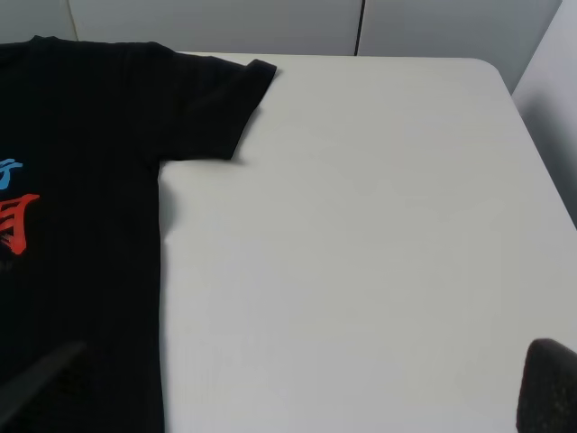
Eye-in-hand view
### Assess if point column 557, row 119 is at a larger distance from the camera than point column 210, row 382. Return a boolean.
true

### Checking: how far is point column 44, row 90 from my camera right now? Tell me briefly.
0.574m.

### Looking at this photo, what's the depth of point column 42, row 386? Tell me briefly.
0.102m, roughly.

